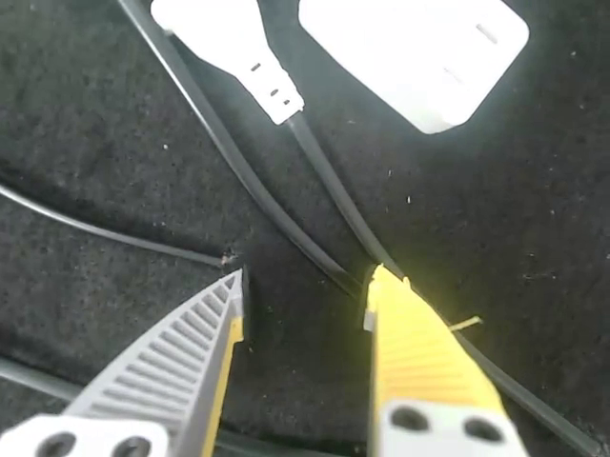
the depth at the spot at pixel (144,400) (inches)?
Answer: 3.1 in.
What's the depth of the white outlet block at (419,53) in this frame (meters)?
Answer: 0.095 m.
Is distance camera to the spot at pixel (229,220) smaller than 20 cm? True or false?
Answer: true
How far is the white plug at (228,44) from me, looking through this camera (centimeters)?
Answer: Estimated at 9.9 cm.
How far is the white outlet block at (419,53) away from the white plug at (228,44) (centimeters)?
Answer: Just about 4.3 cm.
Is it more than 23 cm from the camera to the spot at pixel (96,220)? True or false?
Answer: false
